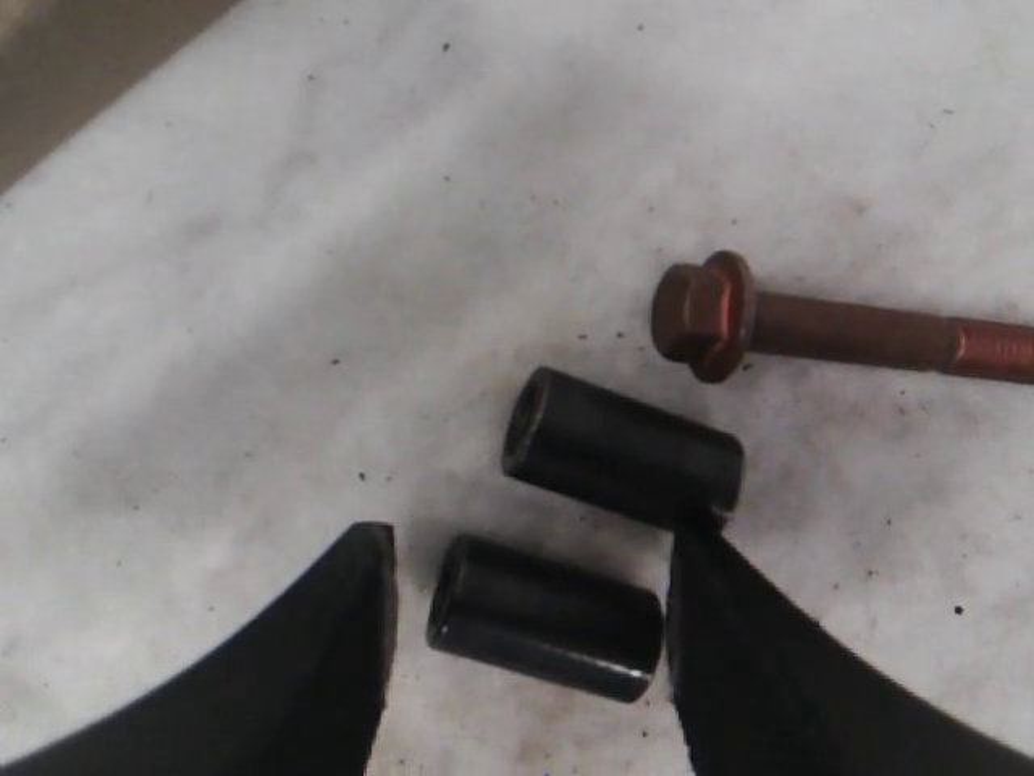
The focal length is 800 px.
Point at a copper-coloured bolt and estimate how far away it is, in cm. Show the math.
Position in the image: (842, 327)
Edges: (651, 316), (962, 318)
Apparent size = sqrt((962 - 651)**2 + (318 - 316)**2) = 311 px
Physical size ~ 5.1 cm
Depth = focal length * physical size / apparent size = 800 * 5.1 / 311 = 13.1 cm
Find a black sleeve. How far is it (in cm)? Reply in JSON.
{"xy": [548, 618], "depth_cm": 11.8}
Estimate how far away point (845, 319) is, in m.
0.122
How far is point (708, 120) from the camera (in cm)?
12.5
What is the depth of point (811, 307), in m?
0.121
